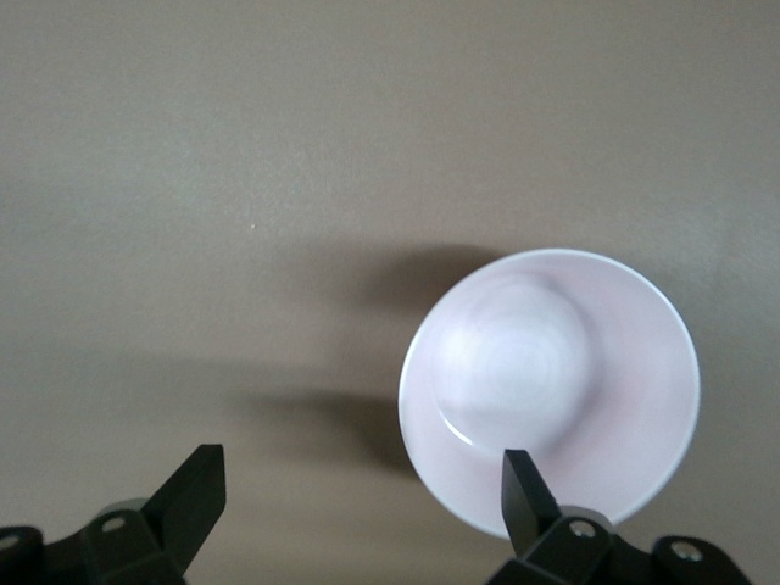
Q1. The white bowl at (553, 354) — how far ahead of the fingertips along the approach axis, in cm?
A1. ~6.2 centimetres

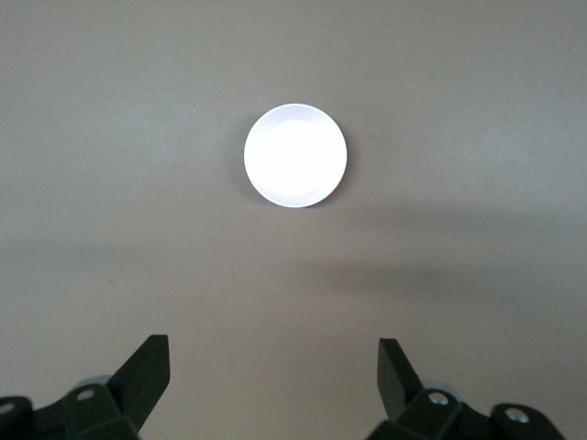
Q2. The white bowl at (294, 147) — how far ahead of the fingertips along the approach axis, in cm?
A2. ~30.2 centimetres

